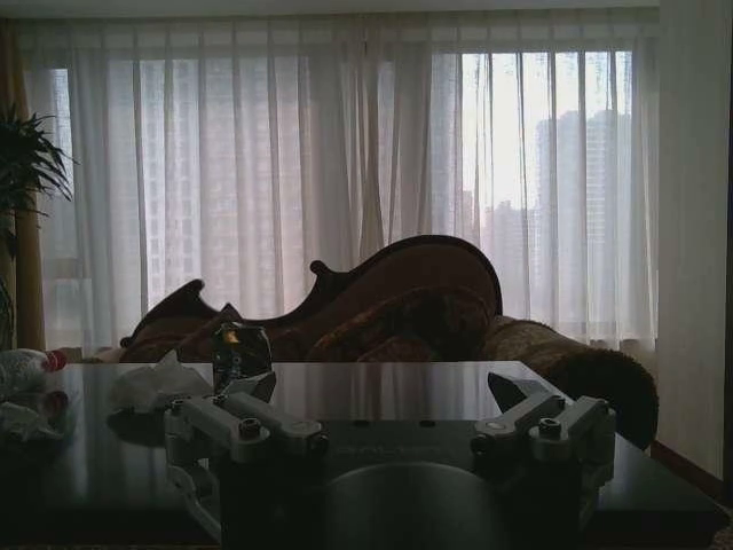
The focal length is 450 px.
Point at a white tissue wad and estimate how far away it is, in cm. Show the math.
Location: (143, 390)
Edge pixels: (109, 397), (195, 371)
Size in the image = √((195 − 109)² + (397 − 371)²) = 90 px
True size ≈ 10.2 cm
Distance = focal length × true size ÷ size in the image = 450 × 10.2 ÷ 90 = 51.0 cm
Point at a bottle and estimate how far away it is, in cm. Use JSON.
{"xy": [24, 367], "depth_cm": 60.3}
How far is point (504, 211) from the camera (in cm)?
254.7
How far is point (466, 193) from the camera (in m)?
2.55
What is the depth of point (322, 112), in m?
2.54
